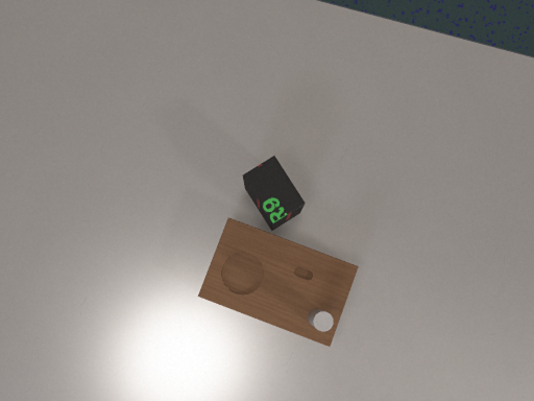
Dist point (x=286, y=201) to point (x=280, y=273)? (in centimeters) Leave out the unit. 5.8
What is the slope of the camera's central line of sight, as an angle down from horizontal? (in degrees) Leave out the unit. 82
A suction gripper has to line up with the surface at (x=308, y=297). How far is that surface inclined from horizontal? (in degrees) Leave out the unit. 0
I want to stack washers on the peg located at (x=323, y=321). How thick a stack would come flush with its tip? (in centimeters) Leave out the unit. 5.4
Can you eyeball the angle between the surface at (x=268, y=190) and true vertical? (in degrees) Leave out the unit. 90
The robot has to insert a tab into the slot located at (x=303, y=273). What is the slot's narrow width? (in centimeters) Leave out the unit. 0.7
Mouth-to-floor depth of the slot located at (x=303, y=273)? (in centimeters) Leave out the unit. 0.3
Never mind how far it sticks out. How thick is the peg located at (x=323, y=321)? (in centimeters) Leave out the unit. 1.3
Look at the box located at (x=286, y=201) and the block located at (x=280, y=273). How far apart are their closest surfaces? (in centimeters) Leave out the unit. 0.4
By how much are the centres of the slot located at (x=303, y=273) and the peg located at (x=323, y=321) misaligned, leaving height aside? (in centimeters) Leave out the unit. 3.3
